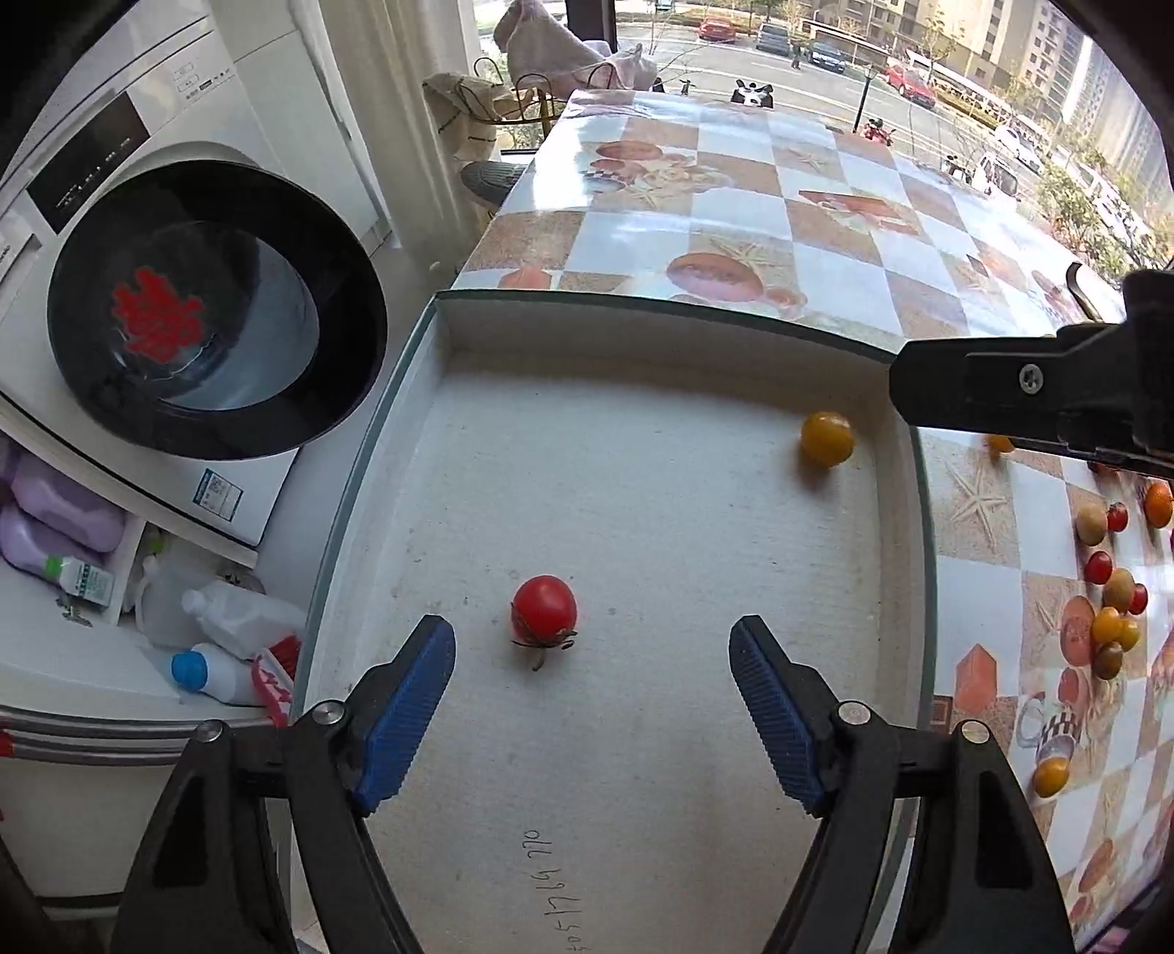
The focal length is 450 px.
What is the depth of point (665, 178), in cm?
26.3
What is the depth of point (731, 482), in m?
0.17
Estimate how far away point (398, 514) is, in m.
0.18
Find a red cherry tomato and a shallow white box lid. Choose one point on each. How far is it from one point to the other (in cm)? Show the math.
Red cherry tomato: pixel (543, 607), depth ≈ 13.9 cm
Shallow white box lid: pixel (660, 770), depth ≈ 13.4 cm
Gap across the image ≈ 7.0 cm
Depth gap = 13.9 - 13.4 = 0.5 cm
Straight-line distance = √(gap across the image² + depth gap²) = √(7.0² + 0.5²) = 7.0 cm
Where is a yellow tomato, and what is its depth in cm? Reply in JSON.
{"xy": [827, 438], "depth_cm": 16.3}
